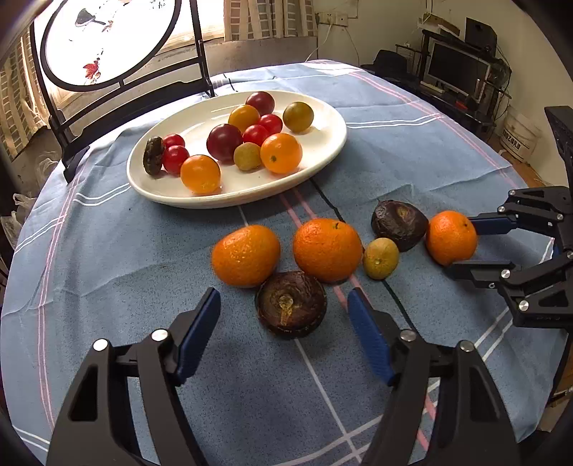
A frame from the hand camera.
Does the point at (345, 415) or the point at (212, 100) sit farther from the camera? The point at (212, 100)
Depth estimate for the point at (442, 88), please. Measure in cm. About 89.7 cm
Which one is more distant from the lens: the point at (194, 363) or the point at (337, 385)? The point at (337, 385)
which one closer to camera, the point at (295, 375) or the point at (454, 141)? The point at (295, 375)
